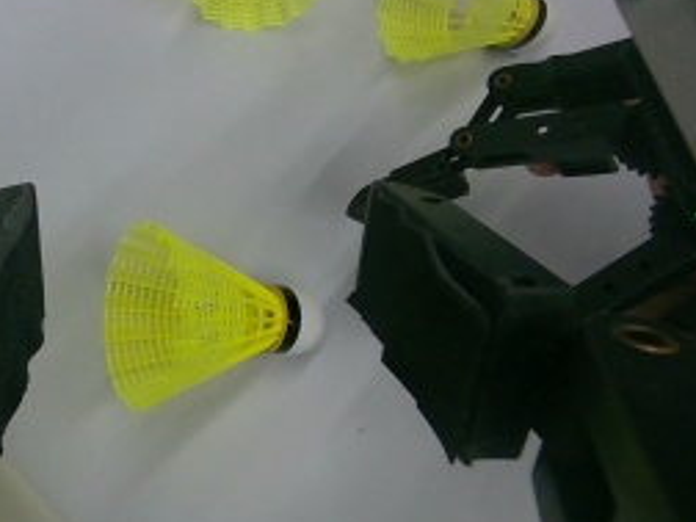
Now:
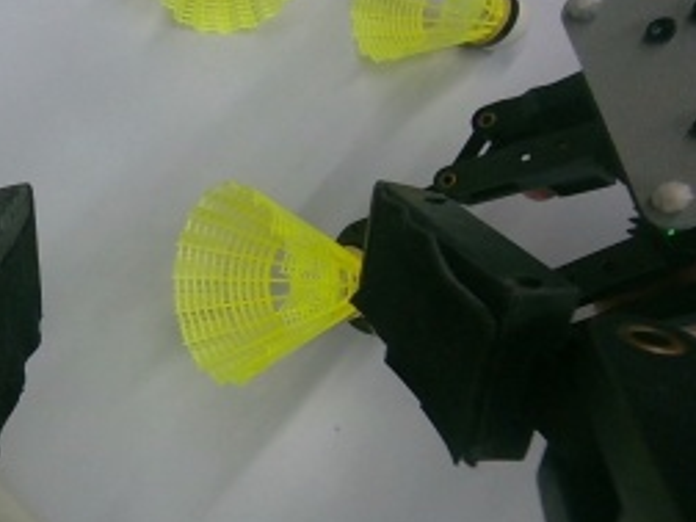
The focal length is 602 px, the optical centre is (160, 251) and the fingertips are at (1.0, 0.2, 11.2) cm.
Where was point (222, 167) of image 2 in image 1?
[239, 166]
